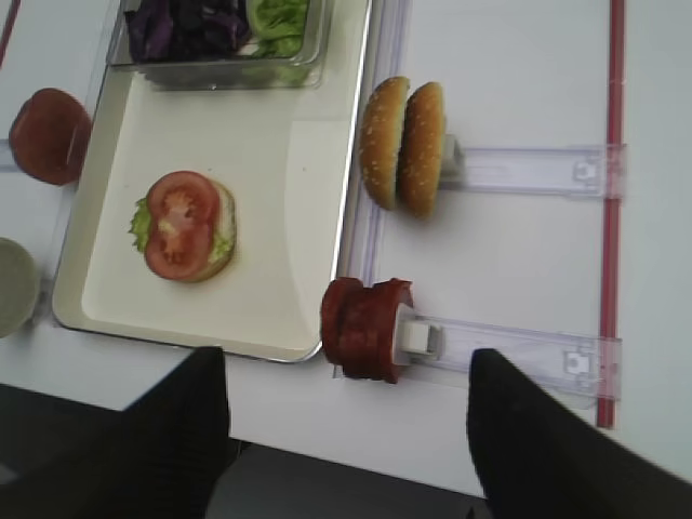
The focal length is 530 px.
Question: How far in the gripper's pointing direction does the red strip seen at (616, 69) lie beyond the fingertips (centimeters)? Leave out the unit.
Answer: 29.8

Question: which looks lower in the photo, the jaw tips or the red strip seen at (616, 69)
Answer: the jaw tips

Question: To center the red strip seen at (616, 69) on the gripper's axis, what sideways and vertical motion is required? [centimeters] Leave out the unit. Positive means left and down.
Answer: (-19.3, -4.9)

